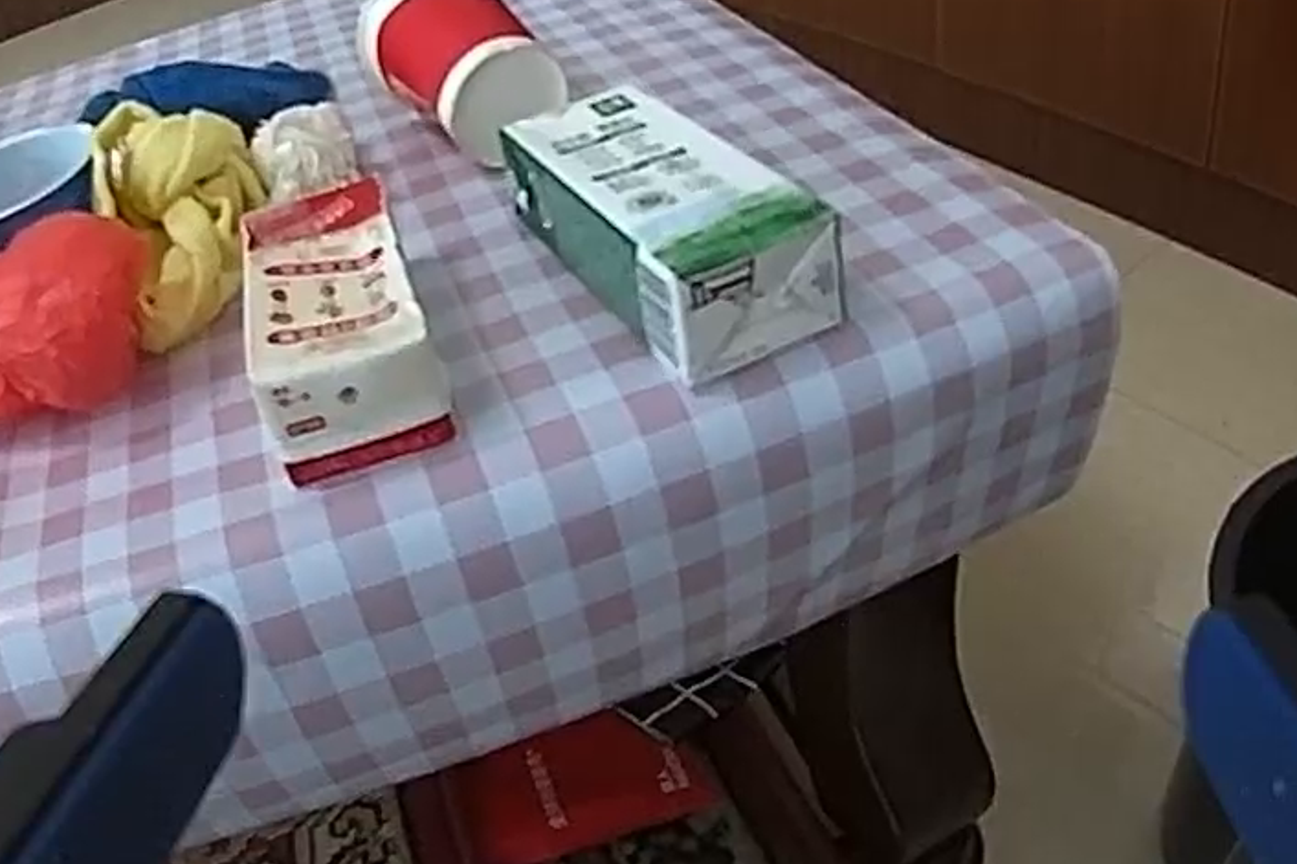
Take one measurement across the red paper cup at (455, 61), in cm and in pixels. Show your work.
Real size ≈ 5.5 cm
Opposite edges: (412, 105), (508, 9)
Size in pixels = √((508 - 412)² + (105 - 9)²) = 136 px
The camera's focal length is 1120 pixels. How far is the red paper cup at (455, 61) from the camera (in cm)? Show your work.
Depth = focal length × real size / size in pixels = 1120 × 5.5 / 136 = 45.3 cm
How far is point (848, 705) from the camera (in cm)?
47.9
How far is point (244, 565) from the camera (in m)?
0.271
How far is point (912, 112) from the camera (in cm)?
144.1
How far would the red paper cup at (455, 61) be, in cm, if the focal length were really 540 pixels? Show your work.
Depth = focal length × real size / size in pixels = 540 × 5.5 / 136 = 21.8 cm
